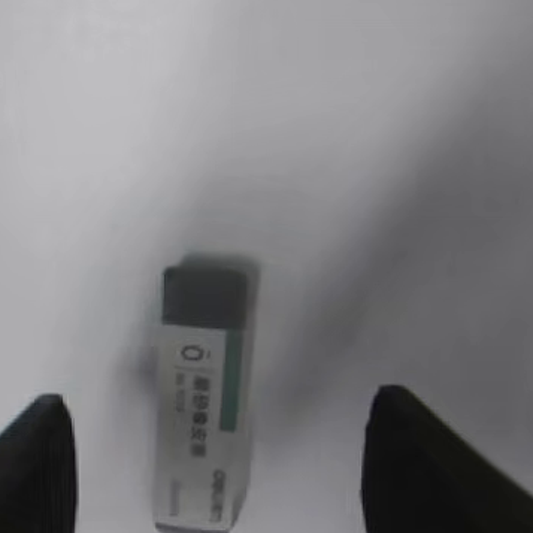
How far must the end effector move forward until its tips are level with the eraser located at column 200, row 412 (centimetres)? 1.4 cm
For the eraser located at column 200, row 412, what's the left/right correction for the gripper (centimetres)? Left 0.4 cm
